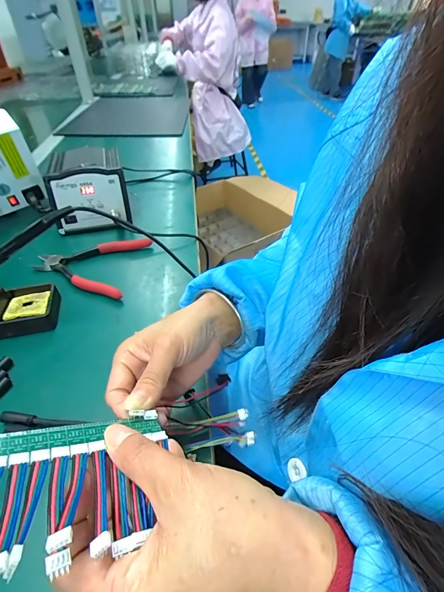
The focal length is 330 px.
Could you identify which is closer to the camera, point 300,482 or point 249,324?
point 300,482

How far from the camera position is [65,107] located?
179.9 centimetres

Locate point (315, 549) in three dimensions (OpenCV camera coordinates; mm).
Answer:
(42, 113, 146)

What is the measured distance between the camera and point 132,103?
171.0cm

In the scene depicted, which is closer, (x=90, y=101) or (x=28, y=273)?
(x=28, y=273)

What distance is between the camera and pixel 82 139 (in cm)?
107.4

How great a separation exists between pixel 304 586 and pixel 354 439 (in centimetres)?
7.0

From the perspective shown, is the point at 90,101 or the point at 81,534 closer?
the point at 81,534

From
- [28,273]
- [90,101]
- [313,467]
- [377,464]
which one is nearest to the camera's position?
[377,464]

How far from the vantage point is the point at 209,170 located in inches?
102.60

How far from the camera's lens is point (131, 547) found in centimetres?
15.9

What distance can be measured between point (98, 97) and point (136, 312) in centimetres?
163.3

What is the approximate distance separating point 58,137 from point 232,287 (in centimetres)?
105.7

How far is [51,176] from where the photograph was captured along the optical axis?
0.550 meters

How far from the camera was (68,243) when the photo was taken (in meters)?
0.605

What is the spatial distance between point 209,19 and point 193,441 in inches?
101.09

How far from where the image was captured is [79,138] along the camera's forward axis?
1087 millimetres

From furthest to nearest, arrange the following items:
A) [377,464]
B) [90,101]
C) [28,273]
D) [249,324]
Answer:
1. [90,101]
2. [28,273]
3. [249,324]
4. [377,464]

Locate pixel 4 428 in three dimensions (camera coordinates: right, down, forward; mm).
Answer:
(-210, 128, 317)

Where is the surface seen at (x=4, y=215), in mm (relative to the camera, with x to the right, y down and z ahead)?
(-423, -156, 637)

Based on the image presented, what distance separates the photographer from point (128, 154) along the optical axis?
36.28 inches

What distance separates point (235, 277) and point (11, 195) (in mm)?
538

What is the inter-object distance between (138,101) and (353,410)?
193.8 centimetres
